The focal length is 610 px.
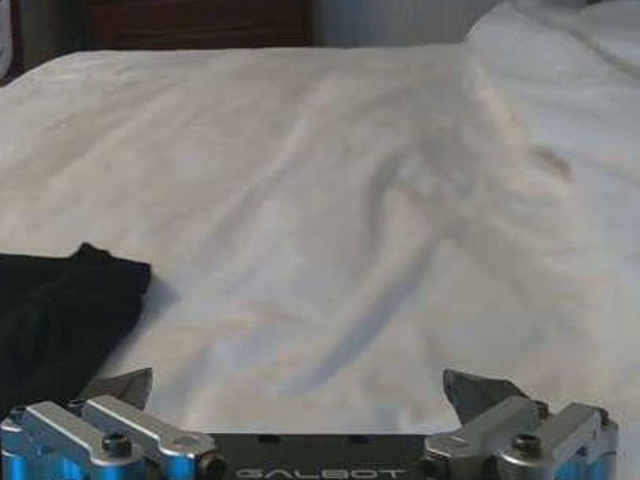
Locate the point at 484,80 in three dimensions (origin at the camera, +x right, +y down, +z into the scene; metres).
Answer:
(0.281, -0.276, 1.080)

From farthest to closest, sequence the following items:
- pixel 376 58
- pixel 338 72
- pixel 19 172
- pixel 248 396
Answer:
pixel 376 58, pixel 338 72, pixel 19 172, pixel 248 396

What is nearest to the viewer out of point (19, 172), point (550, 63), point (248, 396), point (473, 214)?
point (248, 396)

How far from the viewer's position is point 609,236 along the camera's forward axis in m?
0.478

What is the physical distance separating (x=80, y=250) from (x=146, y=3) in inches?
106.46

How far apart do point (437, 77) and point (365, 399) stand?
855 mm

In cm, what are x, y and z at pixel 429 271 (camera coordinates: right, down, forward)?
(8.6, 2.5, 49.8)

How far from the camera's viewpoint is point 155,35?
2961 mm

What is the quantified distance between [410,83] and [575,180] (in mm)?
435

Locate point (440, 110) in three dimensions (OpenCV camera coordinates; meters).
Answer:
(0.170, -0.186, 0.891)

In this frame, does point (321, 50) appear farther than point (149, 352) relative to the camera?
Yes

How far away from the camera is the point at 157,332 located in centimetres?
45.6

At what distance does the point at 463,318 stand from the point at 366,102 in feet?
1.609

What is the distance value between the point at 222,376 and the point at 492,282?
22.4 centimetres

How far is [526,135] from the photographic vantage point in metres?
0.787

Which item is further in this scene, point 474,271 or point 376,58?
point 376,58

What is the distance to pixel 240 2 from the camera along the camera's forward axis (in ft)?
9.407

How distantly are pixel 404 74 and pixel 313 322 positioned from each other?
772mm

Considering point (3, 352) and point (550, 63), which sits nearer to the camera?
point (3, 352)

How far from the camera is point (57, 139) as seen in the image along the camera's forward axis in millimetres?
861

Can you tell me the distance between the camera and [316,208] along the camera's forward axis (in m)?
0.594

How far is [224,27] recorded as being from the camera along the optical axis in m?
2.919

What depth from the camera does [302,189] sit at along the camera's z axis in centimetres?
63.7
